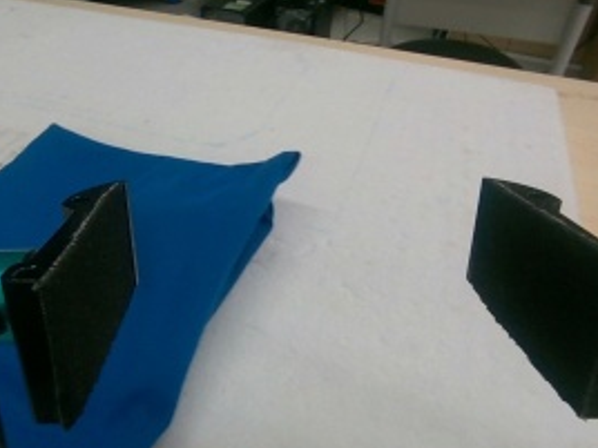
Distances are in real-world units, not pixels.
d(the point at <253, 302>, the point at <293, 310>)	0.018 metres.
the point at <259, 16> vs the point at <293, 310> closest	The point at <293, 310>.
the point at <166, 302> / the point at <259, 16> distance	1.598 metres.
